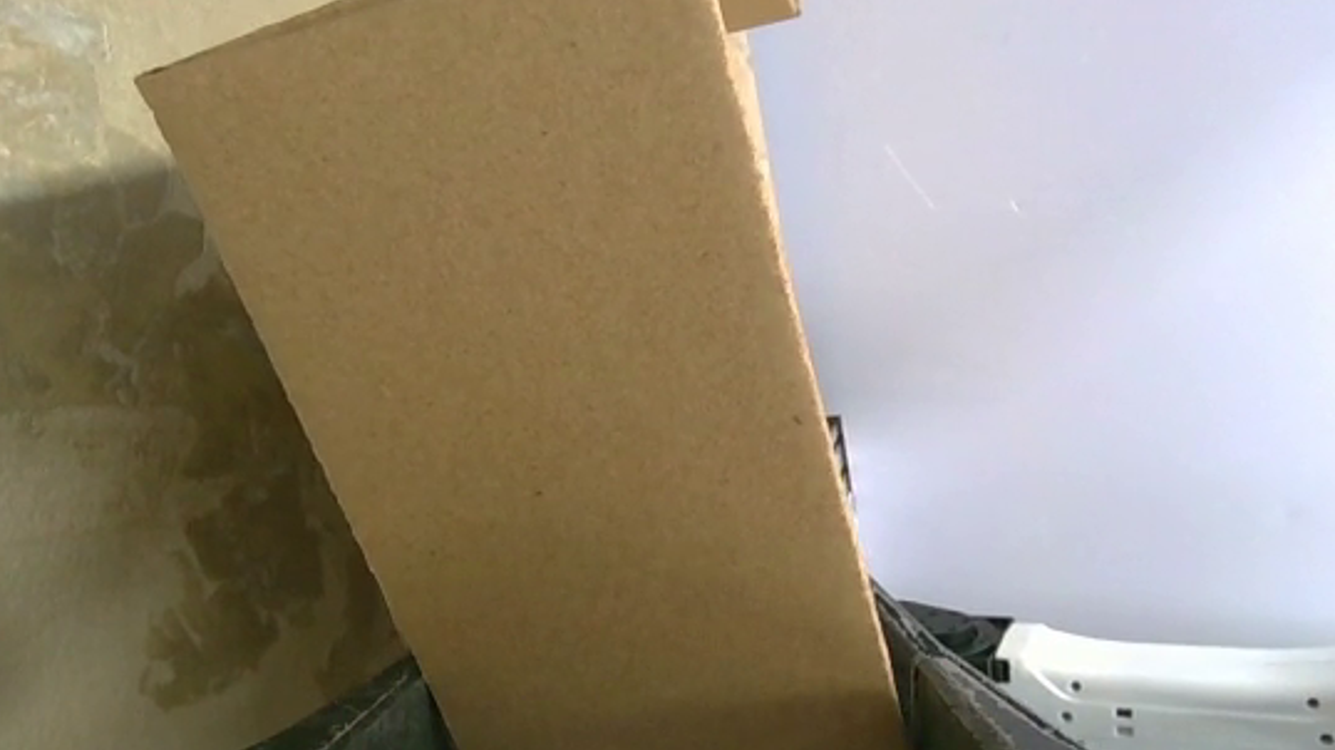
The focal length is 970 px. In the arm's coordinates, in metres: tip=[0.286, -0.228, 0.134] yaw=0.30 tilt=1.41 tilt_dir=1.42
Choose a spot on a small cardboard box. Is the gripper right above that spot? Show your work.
Small cardboard box: at (480, 185)
Where the gripper would land: (92, 687)
Offset right in the image ≈ -0.058 m (as if seen from straight overhead; perspective puts the point's pixel right of the landing spot)
Offset up in the image ≈ 0.049 m
Image right, in the arm's axes = (cos(yaw), sin(yaw)) = (cos(0.30), sin(0.30)) = (0.955, 0.296)
Image up, in the arm's axes = (-sin(yaw), cos(yaw)) = (-0.296, 0.955)
Move = offset right · image right + offset up · image up = -0.058 · (0.955, 0.296) + 0.049 · (-0.296, 0.955) = (-0.070, 0.030) m
Target = tip + move = (0.286, -0.228) + (-0.070, 0.030) = (0.216, -0.198) m
Length of the move = √((-0.070)² + 0.030²) = 0.076 m
Lined up (within 0.02 m)? 0.076 ≥ 0.02, so no
